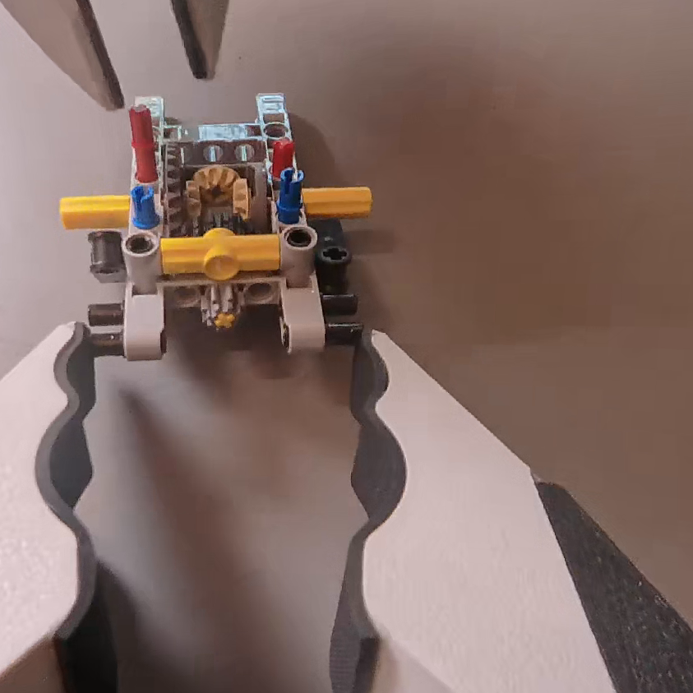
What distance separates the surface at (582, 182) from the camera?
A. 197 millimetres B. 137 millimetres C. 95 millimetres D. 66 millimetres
A. 197 millimetres
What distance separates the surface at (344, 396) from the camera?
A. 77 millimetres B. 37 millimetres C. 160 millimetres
C. 160 millimetres
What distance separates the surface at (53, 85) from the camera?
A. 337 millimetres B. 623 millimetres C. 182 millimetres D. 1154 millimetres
C. 182 millimetres
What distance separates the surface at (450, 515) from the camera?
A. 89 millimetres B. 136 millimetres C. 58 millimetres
A. 89 millimetres
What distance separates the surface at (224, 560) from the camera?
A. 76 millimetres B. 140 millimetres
B. 140 millimetres
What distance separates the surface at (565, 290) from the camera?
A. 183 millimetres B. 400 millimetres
A. 183 millimetres
